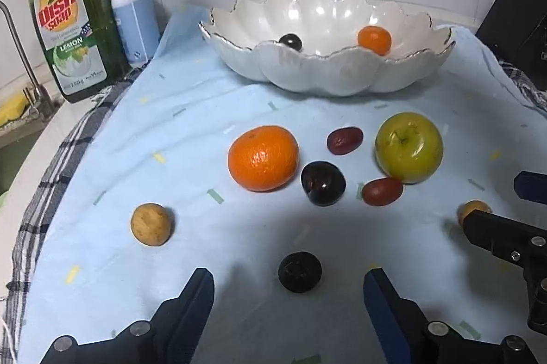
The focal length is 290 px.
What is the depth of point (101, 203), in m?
0.181
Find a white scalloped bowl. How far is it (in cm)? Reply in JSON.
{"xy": [315, 70], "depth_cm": 20.6}
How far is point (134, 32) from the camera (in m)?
0.301
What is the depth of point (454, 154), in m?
0.206
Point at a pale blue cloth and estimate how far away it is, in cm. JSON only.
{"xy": [209, 107], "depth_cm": 25.1}
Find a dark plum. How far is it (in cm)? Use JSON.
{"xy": [323, 184], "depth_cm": 16.9}
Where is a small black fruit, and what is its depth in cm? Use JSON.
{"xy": [300, 272], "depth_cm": 14.0}
